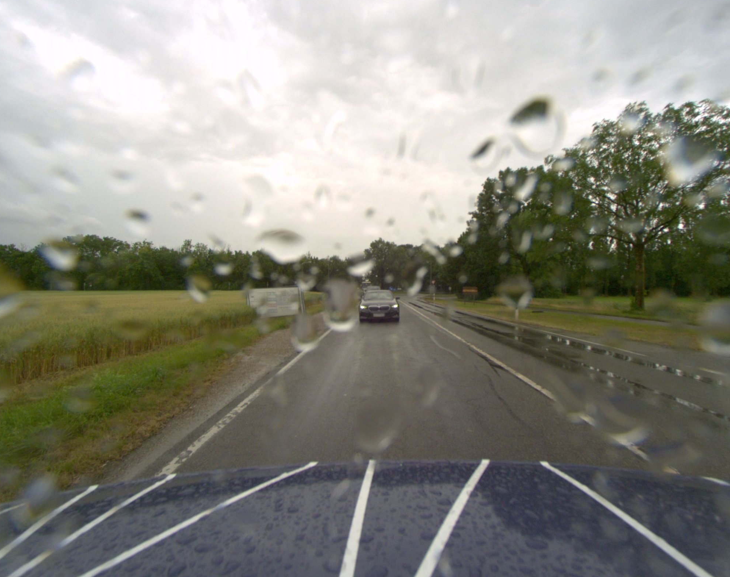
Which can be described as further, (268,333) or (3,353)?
(268,333)

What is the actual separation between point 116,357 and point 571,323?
60.3ft

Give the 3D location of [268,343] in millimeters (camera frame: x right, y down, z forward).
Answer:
(-3210, 1836, 11276)

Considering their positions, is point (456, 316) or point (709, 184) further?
point (709, 184)

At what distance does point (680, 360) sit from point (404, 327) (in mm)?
8528

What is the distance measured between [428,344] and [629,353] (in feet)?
16.8

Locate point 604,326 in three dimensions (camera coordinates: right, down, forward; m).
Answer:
(10.90, 1.72, 14.87)

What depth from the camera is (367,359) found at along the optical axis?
7715 millimetres

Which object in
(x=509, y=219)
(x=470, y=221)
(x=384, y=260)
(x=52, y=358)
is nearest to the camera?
(x=52, y=358)

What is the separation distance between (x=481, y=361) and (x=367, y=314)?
8082 mm

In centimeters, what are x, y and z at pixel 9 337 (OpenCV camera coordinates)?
(-800, 110, 773)

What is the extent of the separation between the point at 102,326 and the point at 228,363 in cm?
492

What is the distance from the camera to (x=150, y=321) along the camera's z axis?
11.0 metres

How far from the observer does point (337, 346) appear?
9.50m

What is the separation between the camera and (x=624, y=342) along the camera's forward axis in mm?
10401

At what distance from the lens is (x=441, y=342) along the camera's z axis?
990cm

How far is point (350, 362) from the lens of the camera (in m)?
7.53

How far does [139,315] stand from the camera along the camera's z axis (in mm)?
13348

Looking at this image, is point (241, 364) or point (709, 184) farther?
point (709, 184)

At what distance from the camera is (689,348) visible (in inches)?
363

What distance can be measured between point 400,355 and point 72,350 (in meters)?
7.57

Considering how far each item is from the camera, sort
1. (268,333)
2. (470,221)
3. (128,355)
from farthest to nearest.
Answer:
(470,221) → (268,333) → (128,355)

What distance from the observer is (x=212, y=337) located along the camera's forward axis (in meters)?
13.5
